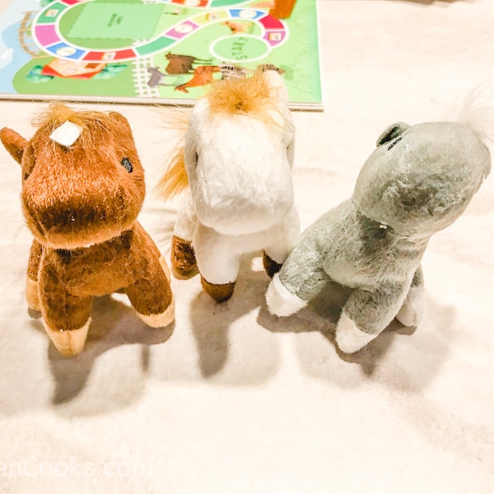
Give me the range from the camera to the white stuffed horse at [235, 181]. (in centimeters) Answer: Depth: 40.4cm.
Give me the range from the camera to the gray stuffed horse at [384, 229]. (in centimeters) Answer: Depth: 42.9cm.
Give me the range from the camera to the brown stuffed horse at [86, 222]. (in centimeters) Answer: Depth: 39.5cm.
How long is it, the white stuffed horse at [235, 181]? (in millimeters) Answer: It's 123mm long.
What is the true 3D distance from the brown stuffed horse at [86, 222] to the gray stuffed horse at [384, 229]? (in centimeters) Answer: I get 15.5cm.
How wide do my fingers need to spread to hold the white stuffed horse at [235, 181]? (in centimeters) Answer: Around 6.5cm across.
